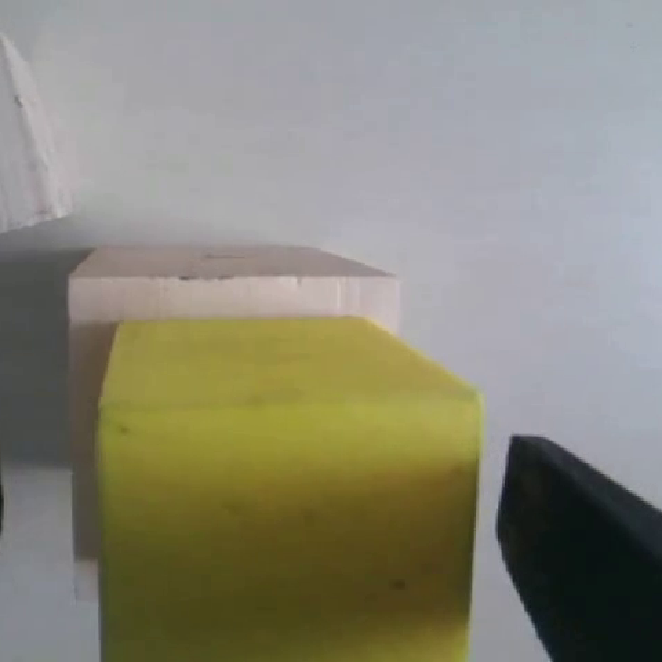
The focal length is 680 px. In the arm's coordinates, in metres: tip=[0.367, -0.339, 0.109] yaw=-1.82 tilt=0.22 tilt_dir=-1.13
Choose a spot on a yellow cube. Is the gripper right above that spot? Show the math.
Yellow cube: at (287, 461)
Going straight down, the gripper lands at: (262, 481)
Offset right in the picture ≈ 0.000 m
Offset up in the picture ≈ 0.011 m
Picture right, in the arm's axes = (cos(yaw), sin(yaw)) = (cos(-1.82), sin(-1.82)) = (-0.247, -0.969)
Picture up, in the arm's axes = (-sin(yaw), cos(yaw)) = (0.969, -0.247)
Move = offset right · picture right + offset up · picture up = 0.000 · (-0.247, -0.969) + 0.011 · (0.969, -0.247) = (0.011, -0.003) m
Target = tip + move = (0.367, -0.339) + (0.011, -0.003) = (0.378, -0.342) m
Distance to move = √(0.011² + (-0.003)²) = 0.011 m
Lined up (within 0.02 m)? 0.011 < 0.02, so yes
